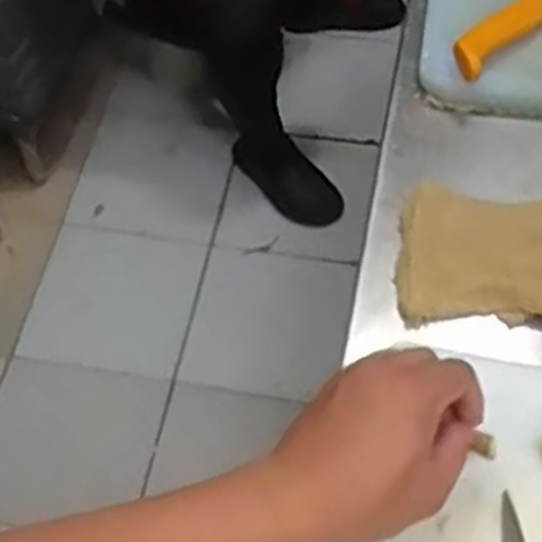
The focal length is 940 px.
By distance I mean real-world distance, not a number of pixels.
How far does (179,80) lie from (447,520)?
4.974 ft

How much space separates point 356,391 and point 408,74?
42.9 cm

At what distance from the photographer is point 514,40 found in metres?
0.841

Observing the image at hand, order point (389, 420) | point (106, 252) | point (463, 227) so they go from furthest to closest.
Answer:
point (106, 252), point (463, 227), point (389, 420)

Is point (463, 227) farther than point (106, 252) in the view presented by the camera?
No

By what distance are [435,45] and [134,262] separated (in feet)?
3.547

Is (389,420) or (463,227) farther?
(463,227)

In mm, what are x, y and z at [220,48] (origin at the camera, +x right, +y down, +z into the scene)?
(-94, -417, 1786)

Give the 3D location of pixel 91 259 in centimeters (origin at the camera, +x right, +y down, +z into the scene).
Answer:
(-35.0, -2.3, 185.0)

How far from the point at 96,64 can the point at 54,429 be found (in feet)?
2.670

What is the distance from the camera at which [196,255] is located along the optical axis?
185.3cm

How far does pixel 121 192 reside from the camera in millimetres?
1915

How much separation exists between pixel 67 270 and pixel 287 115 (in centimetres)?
52.9

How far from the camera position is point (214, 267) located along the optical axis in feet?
6.048

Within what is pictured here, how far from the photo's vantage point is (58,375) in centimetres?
173.5

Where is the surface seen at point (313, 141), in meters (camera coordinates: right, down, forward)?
(0.084, -0.258, 1.885)

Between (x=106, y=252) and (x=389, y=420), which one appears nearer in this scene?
(x=389, y=420)

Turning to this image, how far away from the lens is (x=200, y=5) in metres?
1.711

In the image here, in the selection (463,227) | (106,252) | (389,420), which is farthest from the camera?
(106,252)

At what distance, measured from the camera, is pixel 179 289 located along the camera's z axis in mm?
1825

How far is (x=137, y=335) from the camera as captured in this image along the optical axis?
1779 millimetres

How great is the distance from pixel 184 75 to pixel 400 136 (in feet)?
3.965

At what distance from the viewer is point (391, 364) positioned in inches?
21.29
